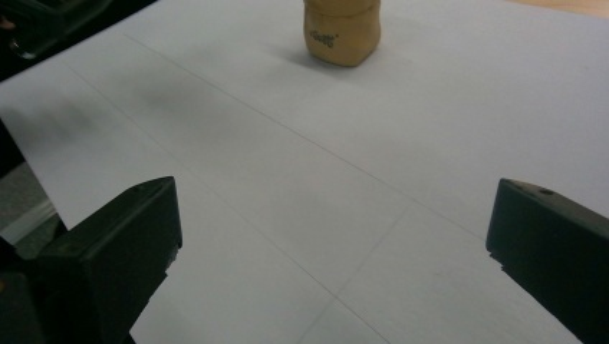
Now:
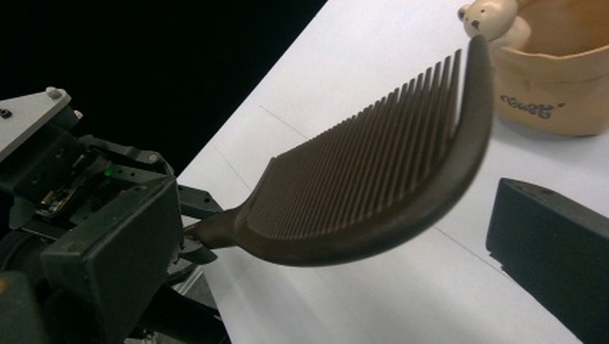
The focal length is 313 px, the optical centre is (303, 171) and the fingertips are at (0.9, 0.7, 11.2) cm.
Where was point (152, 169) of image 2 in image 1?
out of view
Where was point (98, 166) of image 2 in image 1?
out of view
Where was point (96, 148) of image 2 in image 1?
out of view
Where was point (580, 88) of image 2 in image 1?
[345, 22]
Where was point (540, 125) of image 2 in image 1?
[329, 55]
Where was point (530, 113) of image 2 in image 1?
[323, 44]
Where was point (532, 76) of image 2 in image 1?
[324, 11]
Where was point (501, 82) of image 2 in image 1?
[310, 18]
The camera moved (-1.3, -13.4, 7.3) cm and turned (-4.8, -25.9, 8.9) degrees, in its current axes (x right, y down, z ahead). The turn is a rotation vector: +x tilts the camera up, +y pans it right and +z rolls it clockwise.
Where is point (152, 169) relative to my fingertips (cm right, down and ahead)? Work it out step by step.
In image 1: out of view, so can't triangulate
Depth: about 20.3 cm
Right of the camera = (x - centre x) * depth / focal length = (152 - 303) * 20.3 / 313 = -9.8 cm
Down from the camera = (y - centre y) * depth / focal length = (169 - 171) * 20.3 / 313 = -0.1 cm
Offset = (right, down, depth) - fingertips = (-9.8, -0.1, 20.3) - (0.9, 0.7, 11.2) = (-10.7, -0.8, 9.1) cm
Is that point where the fingertips would close? no
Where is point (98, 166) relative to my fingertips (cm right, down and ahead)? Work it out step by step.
In image 1: out of view, so can't triangulate
Depth: about 20.2 cm
Right of the camera: about -13.4 cm
Down from the camera: about -0.3 cm
Offset = (right, down, depth) - fingertips = (-13.4, -0.3, 20.2) - (0.9, 0.7, 11.2) = (-14.3, -1.0, 9.0) cm
Is that point where the fingertips would close? no
